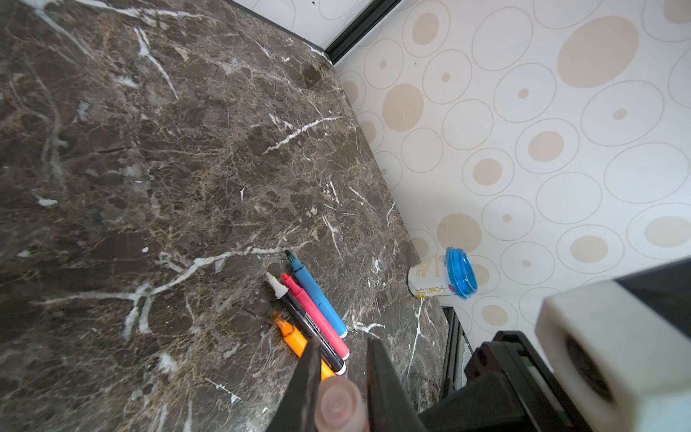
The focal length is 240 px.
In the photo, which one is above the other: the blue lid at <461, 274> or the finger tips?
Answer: the blue lid at <461, 274>
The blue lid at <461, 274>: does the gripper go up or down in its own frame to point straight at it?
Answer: down
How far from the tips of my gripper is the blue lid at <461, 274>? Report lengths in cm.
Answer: 41.0 centimetres
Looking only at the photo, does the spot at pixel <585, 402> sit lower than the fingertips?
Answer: yes
